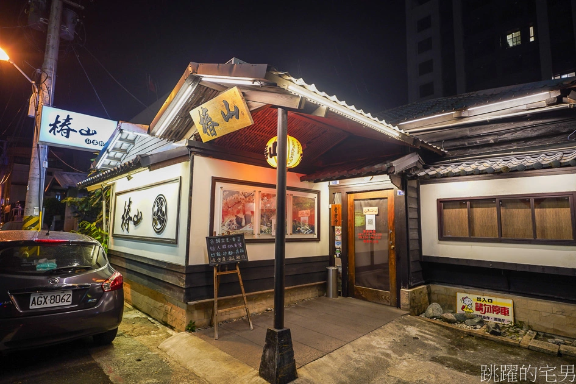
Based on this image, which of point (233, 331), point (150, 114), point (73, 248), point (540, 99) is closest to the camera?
point (73, 248)

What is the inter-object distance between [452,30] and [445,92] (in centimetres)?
813

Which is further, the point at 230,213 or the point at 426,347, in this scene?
the point at 230,213

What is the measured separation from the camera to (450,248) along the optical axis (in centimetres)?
697

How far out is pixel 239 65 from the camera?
4070 millimetres

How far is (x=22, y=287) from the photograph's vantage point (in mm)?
3775

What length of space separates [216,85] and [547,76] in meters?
38.2

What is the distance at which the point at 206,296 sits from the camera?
18.9 ft

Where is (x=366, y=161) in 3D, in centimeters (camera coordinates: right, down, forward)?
(207, -82, 744)

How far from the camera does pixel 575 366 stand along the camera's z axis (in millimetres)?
4402

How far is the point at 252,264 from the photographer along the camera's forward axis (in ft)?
21.5

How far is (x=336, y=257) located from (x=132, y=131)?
288 inches

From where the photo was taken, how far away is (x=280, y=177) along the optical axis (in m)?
4.23

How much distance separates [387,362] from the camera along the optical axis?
438 cm

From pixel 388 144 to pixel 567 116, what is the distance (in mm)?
3827

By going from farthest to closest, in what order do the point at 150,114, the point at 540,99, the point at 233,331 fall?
the point at 150,114 > the point at 540,99 > the point at 233,331

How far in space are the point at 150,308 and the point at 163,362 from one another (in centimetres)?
265

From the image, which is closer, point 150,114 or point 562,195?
point 562,195

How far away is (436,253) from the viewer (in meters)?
7.16

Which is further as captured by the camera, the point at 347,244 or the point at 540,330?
the point at 347,244

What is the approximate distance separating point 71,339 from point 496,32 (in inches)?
1798

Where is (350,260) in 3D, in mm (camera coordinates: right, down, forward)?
(1807, 1974, 8062)

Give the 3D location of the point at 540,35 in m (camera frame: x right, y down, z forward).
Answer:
(26.27, -16.24, 29.09)
